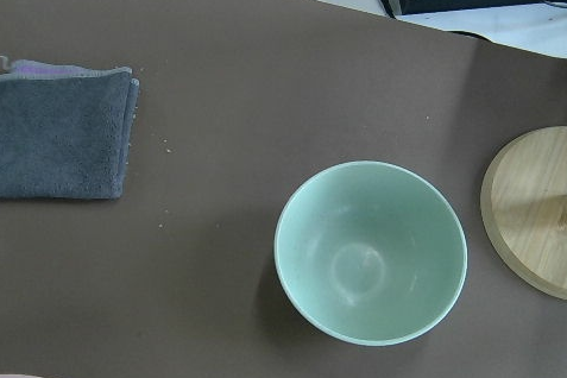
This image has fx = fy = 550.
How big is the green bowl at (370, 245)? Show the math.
Actual span: about 13.3 cm
Edges: (275, 253), (466, 253)
Span in the image = 466 - 275 = 191 px
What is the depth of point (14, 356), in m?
0.417
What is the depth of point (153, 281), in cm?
43.6
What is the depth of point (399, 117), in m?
0.485
